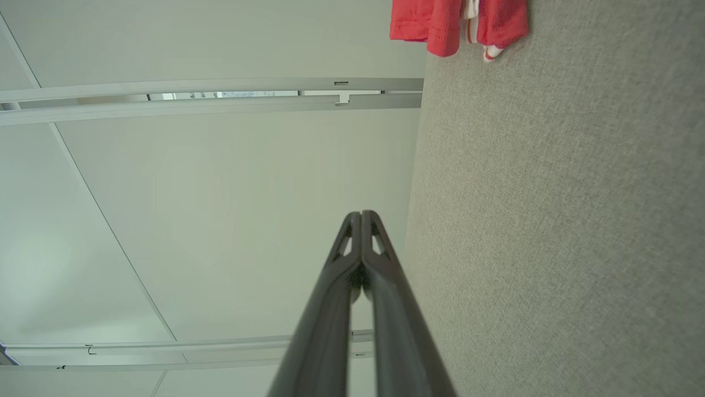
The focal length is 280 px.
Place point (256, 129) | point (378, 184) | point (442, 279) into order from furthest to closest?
point (378, 184), point (256, 129), point (442, 279)

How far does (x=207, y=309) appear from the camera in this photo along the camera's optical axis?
1.11 m

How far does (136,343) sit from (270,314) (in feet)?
2.14

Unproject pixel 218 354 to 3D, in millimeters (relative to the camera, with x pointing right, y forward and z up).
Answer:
(-605, 1252, -709)

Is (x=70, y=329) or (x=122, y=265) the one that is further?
(x=70, y=329)

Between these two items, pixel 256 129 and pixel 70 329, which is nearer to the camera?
pixel 256 129

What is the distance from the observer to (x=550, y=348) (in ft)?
0.59

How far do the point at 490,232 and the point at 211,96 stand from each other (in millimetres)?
722

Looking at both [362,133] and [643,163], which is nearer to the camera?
[643,163]

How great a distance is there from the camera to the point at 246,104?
710mm

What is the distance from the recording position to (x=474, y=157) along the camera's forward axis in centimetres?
25.2

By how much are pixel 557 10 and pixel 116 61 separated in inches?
34.59

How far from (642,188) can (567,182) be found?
0.04m

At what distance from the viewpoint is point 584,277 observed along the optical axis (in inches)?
6.00

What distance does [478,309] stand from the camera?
0.26 m

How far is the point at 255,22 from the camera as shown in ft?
2.06

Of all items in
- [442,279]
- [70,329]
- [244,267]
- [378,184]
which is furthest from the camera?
[70,329]

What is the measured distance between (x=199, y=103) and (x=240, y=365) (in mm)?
1190

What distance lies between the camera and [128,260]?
0.97 m

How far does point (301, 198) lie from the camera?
873mm

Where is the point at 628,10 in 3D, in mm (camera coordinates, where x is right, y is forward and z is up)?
(122, 116, 83)

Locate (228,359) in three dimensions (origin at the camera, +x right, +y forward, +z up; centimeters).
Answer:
(-57.0, 127.1, -74.0)

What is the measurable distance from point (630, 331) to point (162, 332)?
1.51 meters
